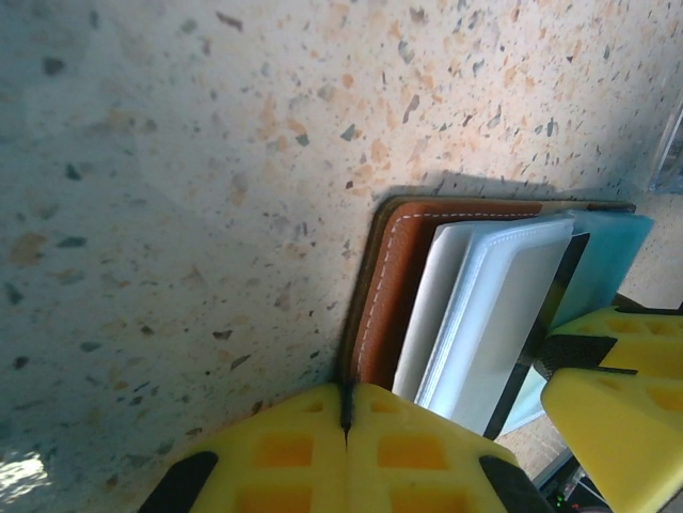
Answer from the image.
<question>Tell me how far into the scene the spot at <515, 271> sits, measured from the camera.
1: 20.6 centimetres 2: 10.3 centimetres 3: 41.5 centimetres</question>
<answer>2</answer>
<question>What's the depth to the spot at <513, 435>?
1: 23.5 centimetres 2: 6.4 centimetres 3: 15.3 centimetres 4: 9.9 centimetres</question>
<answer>1</answer>
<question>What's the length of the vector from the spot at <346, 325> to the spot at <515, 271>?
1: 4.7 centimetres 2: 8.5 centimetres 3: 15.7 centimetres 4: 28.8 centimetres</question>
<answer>1</answer>
